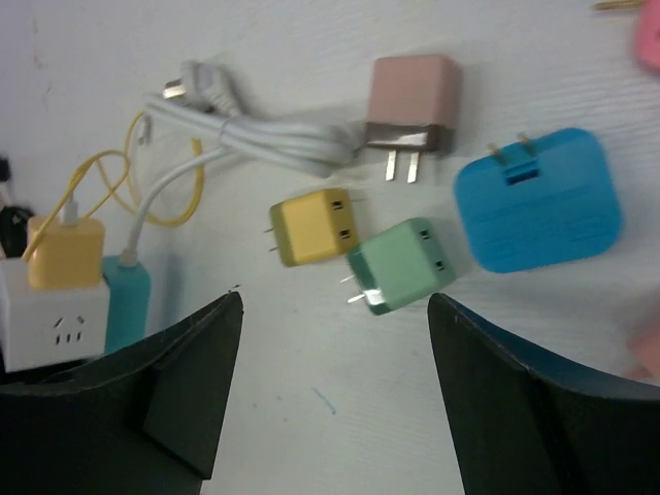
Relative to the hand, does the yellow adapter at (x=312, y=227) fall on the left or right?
Measured against the claw, the yellow adapter at (x=312, y=227) lies left.

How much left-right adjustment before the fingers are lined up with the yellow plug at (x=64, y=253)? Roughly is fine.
I need to move sideways to line up with the yellow plug at (x=64, y=253), and the move is 0.18 metres to the left.

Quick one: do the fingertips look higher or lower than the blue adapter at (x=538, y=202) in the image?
The fingertips are lower in the image.

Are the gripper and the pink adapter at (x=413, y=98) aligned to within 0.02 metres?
No.

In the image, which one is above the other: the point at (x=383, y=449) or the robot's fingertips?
The robot's fingertips appear above the point at (x=383, y=449) in the image.

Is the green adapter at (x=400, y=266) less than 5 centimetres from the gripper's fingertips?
No.

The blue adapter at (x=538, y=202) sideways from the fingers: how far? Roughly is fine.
The left/right gap between the gripper fingers and the blue adapter at (x=538, y=202) measures 0.09 metres to the right.

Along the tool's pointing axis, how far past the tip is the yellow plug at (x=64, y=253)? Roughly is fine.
The remaining forward travel before the fingers are even with the yellow plug at (x=64, y=253) is 0.09 metres.

